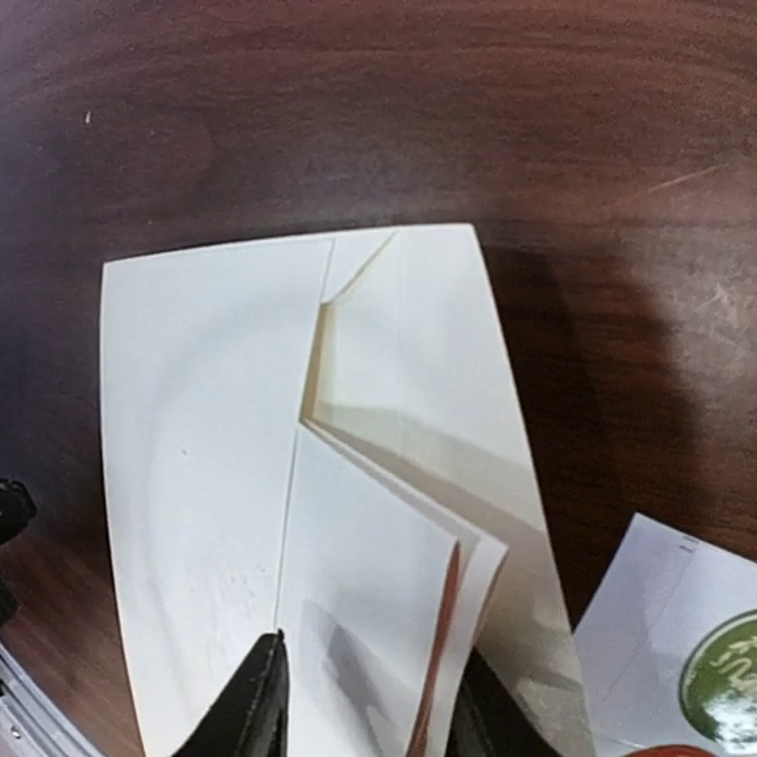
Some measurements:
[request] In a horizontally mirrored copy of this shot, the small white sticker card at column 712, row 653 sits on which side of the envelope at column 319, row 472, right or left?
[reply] left
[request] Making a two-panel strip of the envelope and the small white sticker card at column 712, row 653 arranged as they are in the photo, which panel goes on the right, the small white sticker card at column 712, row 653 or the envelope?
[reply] the small white sticker card
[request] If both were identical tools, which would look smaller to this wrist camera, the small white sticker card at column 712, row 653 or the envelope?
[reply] the envelope
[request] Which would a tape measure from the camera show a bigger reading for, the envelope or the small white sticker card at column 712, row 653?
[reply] the envelope
